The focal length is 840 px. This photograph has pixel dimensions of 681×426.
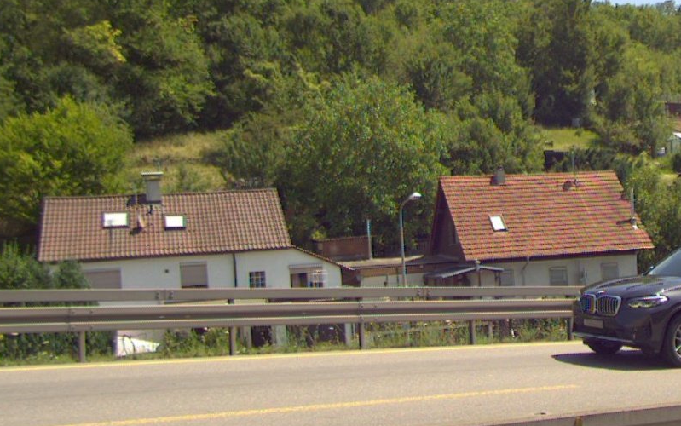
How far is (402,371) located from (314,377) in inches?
40.7

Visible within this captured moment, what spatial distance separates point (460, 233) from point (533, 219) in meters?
4.28

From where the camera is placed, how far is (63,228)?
4077cm

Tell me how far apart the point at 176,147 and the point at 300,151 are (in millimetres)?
17297

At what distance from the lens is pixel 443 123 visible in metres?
53.7

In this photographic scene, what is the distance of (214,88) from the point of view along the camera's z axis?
250 feet

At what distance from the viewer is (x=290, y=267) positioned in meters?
41.8

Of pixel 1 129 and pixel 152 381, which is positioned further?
pixel 1 129

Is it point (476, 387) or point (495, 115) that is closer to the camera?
point (476, 387)

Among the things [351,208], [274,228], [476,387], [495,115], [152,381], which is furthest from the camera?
[495,115]

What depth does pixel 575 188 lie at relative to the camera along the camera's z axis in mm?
46353

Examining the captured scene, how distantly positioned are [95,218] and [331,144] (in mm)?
15512

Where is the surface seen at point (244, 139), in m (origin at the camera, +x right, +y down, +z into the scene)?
(-5.75, -4.34, 54.10)

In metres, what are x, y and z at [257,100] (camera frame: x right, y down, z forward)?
(-6.18, -8.45, 67.89)

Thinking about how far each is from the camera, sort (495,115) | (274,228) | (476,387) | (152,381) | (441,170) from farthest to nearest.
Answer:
(495,115) > (441,170) > (274,228) > (152,381) > (476,387)

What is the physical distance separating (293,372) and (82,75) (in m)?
58.5

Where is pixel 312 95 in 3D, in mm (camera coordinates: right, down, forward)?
(-1897, -8574, 65593)

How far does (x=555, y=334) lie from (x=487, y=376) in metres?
4.85

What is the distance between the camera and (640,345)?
11986 millimetres

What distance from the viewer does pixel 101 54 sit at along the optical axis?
67195mm

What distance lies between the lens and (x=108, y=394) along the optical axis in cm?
847

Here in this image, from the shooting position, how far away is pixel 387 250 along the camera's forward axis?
51.5 metres

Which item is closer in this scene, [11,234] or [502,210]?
[502,210]
